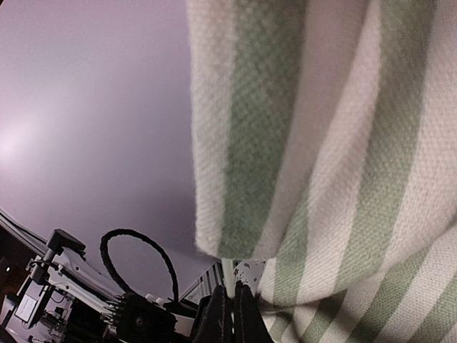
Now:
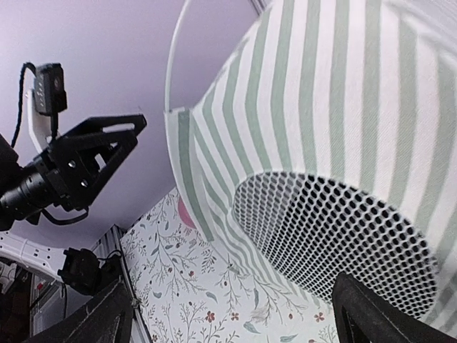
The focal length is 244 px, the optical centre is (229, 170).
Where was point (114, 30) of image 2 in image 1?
[187, 62]
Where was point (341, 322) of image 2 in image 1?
on the gripper
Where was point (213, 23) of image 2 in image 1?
hidden
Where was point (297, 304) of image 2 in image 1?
out of view
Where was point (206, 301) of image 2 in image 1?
out of view
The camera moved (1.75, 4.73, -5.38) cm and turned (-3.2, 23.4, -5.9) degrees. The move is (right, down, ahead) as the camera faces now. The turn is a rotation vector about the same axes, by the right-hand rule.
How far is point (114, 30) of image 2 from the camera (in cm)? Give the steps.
Same point in image 1: (187, 62)
Lens distortion: too large to triangulate
Depth by eye ≈ 45.8 cm
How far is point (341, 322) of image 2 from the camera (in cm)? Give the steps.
Same point in image 1: it moves with the camera, so can't triangulate
Depth by eye ≈ 8.5 cm
